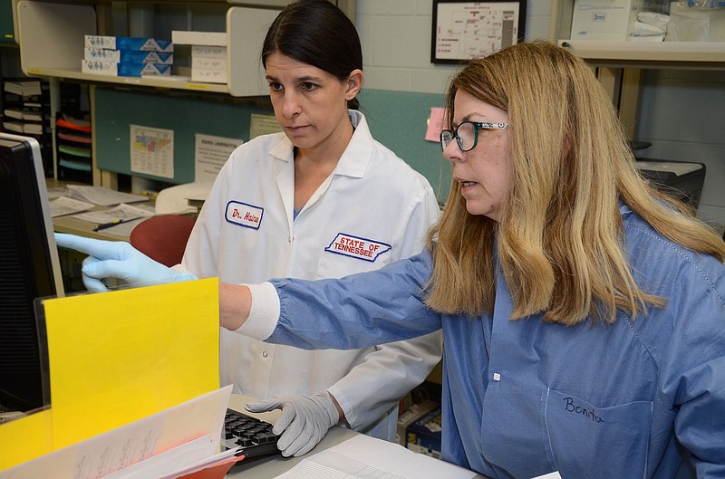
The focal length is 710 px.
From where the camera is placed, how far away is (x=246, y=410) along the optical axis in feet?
4.17

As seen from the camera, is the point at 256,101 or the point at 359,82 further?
the point at 256,101

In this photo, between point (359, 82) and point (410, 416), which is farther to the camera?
point (410, 416)

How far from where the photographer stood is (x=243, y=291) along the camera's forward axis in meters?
1.13

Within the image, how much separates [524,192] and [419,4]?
194 centimetres

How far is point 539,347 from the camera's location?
109cm

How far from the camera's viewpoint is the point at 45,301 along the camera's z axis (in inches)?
25.6

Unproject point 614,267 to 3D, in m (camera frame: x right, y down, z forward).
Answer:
(0.37, 0.04, 1.03)

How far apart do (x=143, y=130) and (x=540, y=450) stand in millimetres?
2745

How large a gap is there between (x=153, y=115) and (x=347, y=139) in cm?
191

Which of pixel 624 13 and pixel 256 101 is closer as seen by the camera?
pixel 624 13

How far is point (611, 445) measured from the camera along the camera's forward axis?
1036 millimetres

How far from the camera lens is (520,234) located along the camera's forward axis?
3.53 ft

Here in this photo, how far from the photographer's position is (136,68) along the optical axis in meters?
2.94

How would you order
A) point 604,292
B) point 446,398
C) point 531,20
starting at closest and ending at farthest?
point 604,292, point 446,398, point 531,20

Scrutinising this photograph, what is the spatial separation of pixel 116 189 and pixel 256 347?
2227 millimetres

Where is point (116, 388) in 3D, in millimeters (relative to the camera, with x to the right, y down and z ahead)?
(-248, 151, 713)

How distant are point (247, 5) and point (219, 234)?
3.72 ft

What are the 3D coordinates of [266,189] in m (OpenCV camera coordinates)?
(-0.23, -0.12, 1.69)

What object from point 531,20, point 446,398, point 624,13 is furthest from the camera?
point 531,20

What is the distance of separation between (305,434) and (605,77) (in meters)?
1.57

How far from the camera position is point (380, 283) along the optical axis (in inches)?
48.4

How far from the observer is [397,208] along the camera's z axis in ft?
5.24
